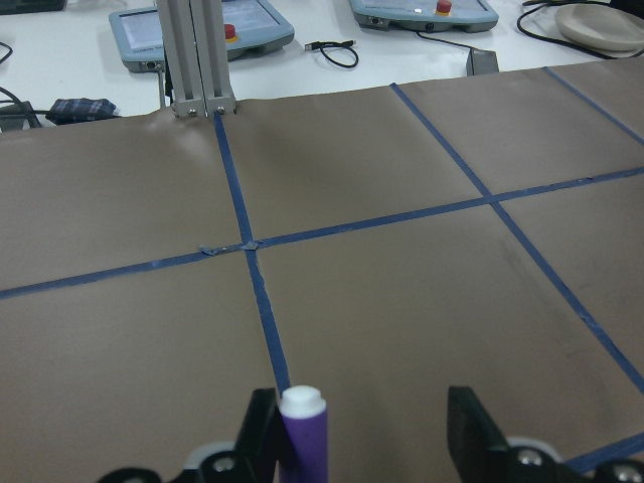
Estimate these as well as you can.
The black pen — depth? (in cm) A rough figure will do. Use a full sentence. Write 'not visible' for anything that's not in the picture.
not visible
How much distance separates the camera from the spot at pixel (130, 215)? (in cm) A rough figure will do. Use a full sentence.
From the lens, the spot at pixel (130, 215) is about 43 cm away.
Find the purple pen and give the pixel. Write 'not visible' for anything that's not in the picture.
(303, 434)
distance from camera to the spot at pixel (507, 92)? (in cm) A rough figure will do. Use a full sentence.
Relative to the camera, the spot at pixel (507, 92) sits at a depth of 62 cm.
